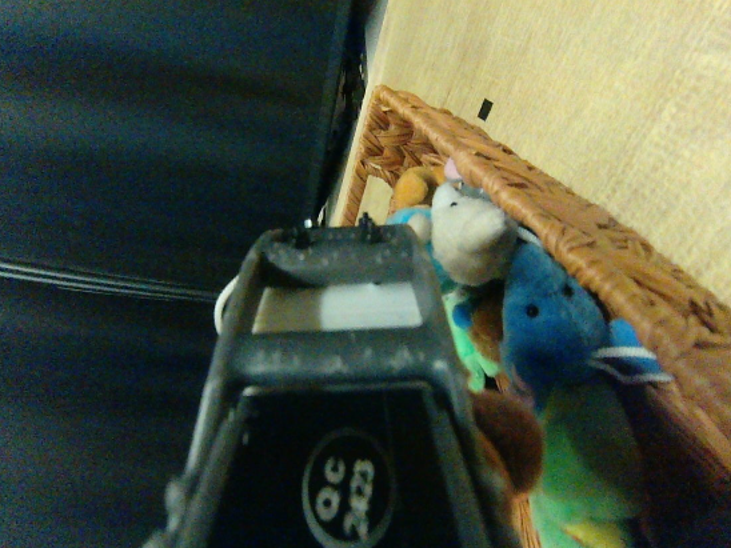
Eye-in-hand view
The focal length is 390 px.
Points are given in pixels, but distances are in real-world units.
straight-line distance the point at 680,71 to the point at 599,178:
4.7cm
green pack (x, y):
green pack not found
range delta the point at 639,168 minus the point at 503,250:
3.1cm
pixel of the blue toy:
555,323
